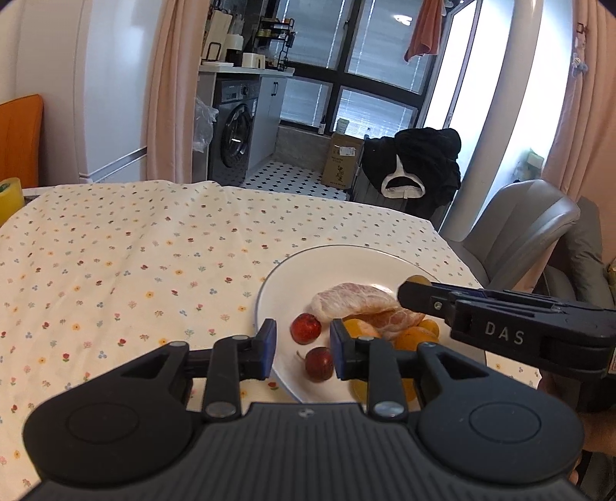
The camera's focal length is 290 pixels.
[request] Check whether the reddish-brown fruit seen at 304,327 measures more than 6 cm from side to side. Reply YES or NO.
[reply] NO
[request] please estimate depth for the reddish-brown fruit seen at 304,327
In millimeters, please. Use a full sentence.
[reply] The reddish-brown fruit seen at 304,327 sits 222 mm from the camera.
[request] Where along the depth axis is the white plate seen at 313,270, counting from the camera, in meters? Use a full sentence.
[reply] The distance from the camera to the white plate seen at 313,270 is 0.272 m.
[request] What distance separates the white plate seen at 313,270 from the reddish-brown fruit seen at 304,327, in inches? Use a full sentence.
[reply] A straight line from the white plate seen at 313,270 to the reddish-brown fruit seen at 304,327 would be 2.6 in long.
